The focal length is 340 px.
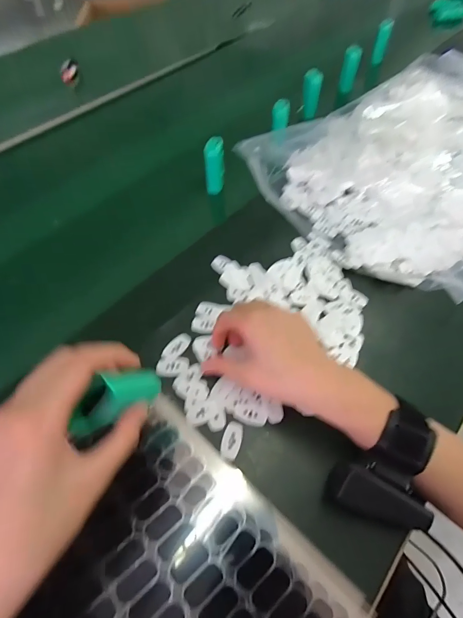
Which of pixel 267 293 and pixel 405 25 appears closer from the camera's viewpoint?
pixel 267 293

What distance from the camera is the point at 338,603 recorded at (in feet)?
0.80

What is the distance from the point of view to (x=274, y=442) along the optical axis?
0.31m

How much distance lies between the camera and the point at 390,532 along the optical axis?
274mm

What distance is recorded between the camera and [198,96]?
69.2 cm

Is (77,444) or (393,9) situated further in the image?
(393,9)

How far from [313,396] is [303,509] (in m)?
0.10

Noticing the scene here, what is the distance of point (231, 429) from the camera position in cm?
31.6

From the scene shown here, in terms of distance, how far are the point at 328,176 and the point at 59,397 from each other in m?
0.44

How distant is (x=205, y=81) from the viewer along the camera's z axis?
0.68m

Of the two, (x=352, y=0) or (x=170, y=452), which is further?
(x=352, y=0)

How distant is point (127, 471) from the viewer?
28.1 cm

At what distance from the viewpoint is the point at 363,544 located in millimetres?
271

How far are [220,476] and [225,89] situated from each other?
71.2 cm

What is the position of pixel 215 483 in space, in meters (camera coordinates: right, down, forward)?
(-0.013, 0.145, 0.285)

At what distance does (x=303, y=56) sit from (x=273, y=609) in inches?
52.89

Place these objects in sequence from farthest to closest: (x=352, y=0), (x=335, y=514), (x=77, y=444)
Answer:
1. (x=352, y=0)
2. (x=335, y=514)
3. (x=77, y=444)

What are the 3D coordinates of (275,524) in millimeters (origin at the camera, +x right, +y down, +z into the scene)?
(35, 171, 273)

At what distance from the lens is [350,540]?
27.3 cm

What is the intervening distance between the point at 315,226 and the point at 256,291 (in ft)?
0.43

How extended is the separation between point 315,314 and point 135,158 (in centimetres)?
50.8

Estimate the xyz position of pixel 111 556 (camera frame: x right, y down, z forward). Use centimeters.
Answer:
(-8.9, 18.3, 25.5)

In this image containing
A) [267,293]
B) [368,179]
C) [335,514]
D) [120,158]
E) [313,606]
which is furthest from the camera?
[120,158]
